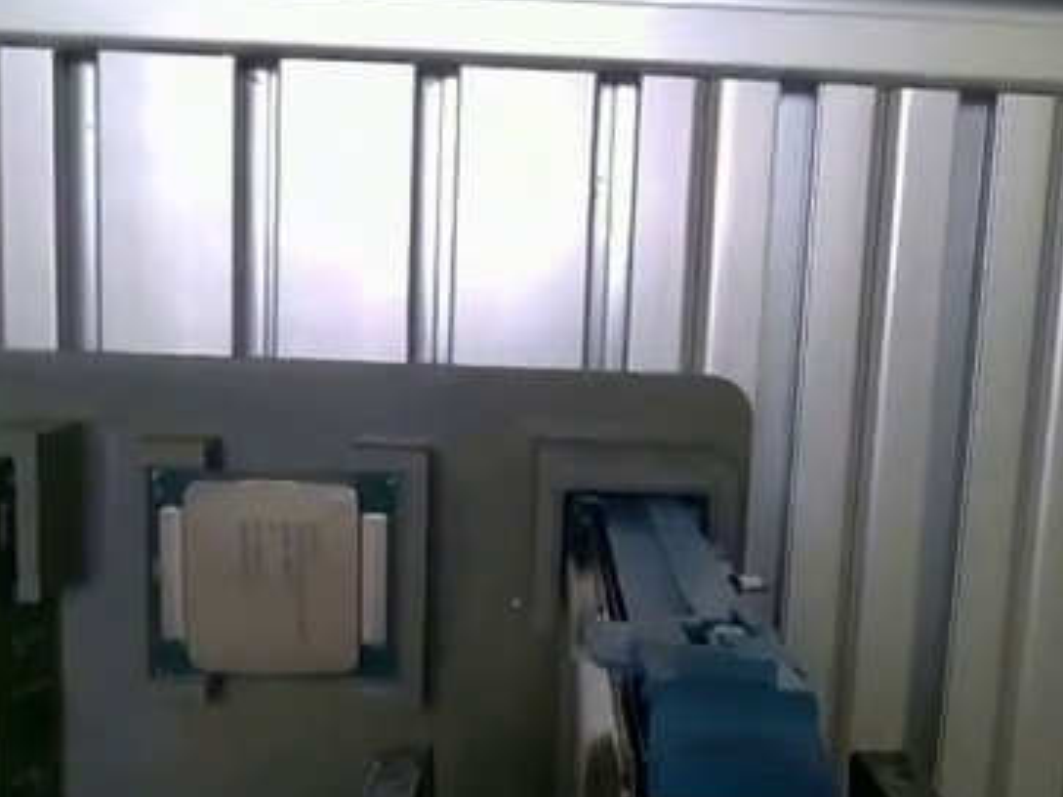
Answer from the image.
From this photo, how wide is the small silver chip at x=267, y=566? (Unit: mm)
roughly 38 mm
